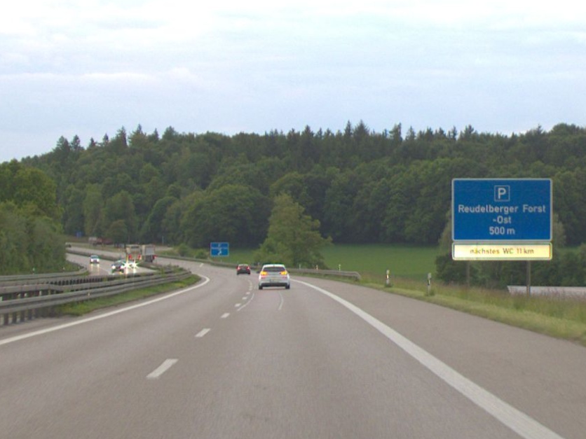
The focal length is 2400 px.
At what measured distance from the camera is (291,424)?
72.0 feet

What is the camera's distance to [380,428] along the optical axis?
21113mm

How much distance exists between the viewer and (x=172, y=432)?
20.9 meters

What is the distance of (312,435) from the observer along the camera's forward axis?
2025cm

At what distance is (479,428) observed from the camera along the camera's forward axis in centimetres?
2116

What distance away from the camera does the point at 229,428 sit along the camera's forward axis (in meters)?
21.2

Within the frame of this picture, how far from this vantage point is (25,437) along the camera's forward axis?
20053 millimetres

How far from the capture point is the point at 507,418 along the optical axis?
73.8 ft
